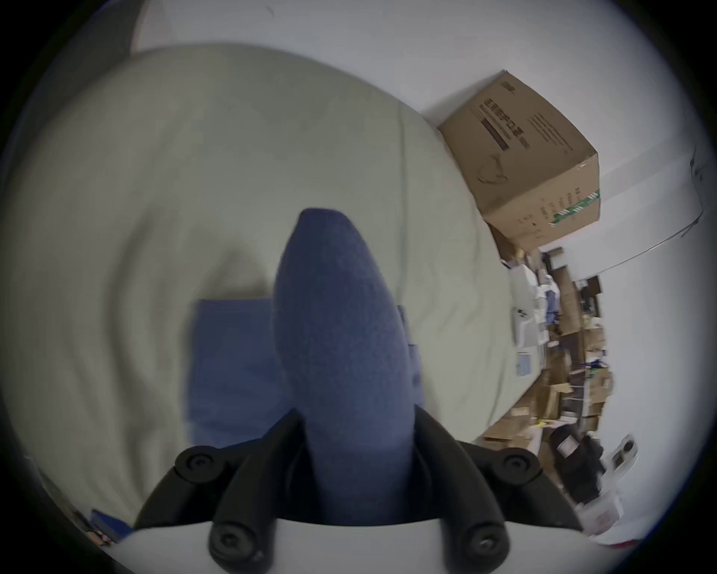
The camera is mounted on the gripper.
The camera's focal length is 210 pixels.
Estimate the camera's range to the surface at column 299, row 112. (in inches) 12.0 inches
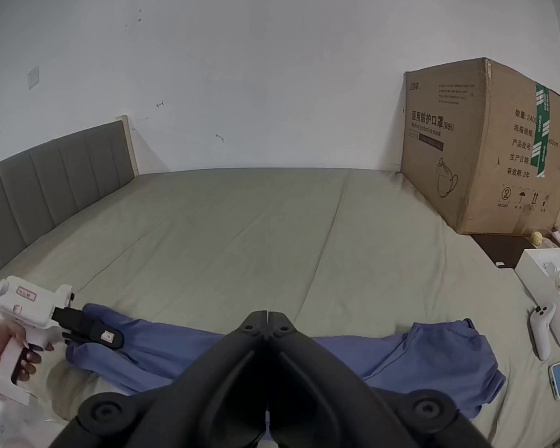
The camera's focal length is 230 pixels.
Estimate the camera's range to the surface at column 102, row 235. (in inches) 24.1 inches
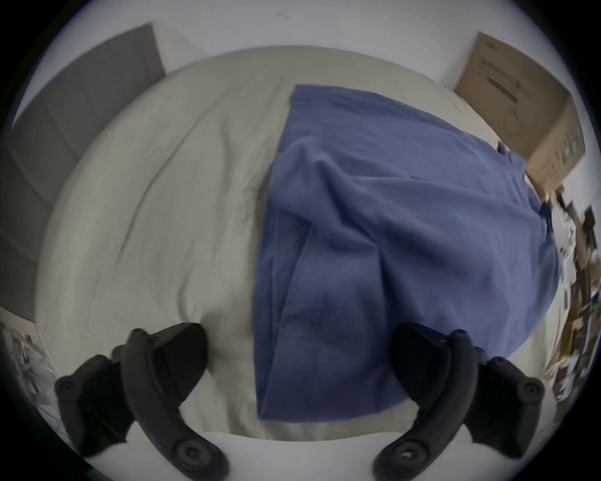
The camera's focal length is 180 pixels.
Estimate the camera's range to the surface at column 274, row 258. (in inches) 3.8 inches
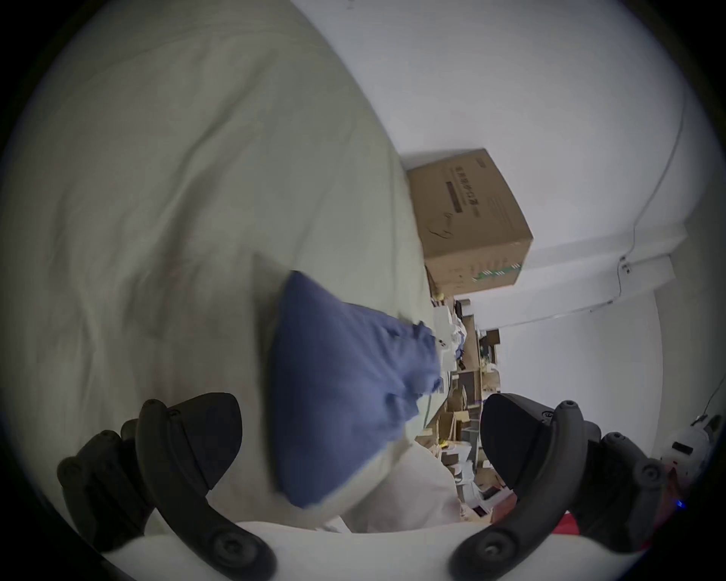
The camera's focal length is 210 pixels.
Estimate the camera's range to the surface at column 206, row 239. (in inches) 4.1 inches
